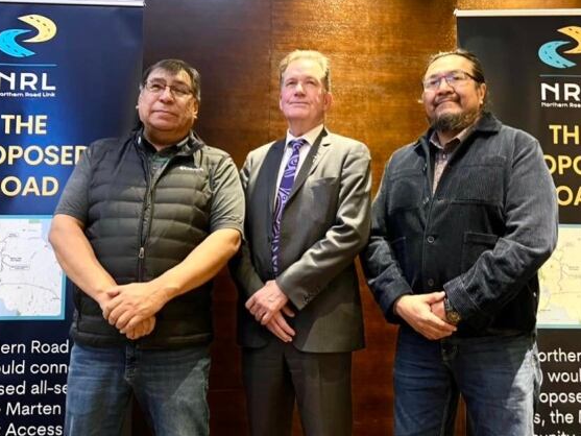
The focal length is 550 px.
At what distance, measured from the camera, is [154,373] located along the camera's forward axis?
1.79 m

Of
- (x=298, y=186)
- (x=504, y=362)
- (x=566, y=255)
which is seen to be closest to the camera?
(x=504, y=362)

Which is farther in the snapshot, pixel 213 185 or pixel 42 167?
pixel 42 167

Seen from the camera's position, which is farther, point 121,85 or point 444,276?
point 121,85

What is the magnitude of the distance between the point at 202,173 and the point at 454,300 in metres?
0.94

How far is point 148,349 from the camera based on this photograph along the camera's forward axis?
179 centimetres

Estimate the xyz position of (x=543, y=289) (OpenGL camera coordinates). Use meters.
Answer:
(1.17, -0.33, -2.51)

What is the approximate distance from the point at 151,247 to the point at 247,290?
1.17 feet

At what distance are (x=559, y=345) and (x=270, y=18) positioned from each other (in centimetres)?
220

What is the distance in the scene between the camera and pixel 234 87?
296 cm

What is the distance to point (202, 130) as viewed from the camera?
9.69 ft

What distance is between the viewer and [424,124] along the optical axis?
2.97 metres

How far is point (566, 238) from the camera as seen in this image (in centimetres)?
251

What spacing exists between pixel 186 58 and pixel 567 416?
8.43 feet

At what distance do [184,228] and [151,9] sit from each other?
1646 millimetres

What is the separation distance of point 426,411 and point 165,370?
851 mm

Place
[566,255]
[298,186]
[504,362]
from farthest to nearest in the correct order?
[566,255], [298,186], [504,362]

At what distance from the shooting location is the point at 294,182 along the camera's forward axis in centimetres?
198

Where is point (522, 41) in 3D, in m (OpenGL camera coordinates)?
(1.10, 0.84, -2.57)

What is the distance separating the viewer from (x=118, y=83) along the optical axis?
256 cm

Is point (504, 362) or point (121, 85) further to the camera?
point (121, 85)

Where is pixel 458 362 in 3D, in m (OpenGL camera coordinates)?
(0.53, -0.46, -1.73)

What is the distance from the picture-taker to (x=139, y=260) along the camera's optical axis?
1.83m
